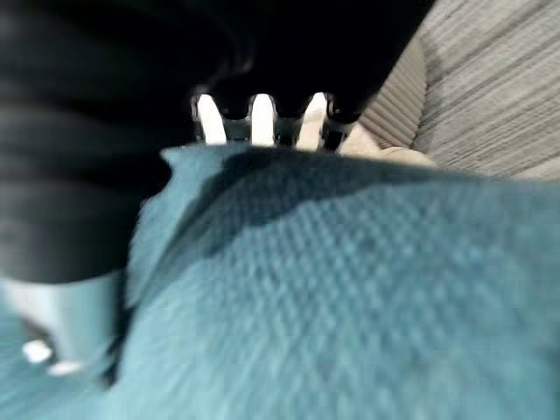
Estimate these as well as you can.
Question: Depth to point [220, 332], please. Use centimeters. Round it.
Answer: 6 cm

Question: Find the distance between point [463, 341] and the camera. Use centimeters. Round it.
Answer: 4 cm

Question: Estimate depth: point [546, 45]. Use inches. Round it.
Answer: 15 in

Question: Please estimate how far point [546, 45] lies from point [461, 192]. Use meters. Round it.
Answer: 0.54 m

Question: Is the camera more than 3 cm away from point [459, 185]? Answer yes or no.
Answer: yes

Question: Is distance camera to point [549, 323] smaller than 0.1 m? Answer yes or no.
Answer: yes

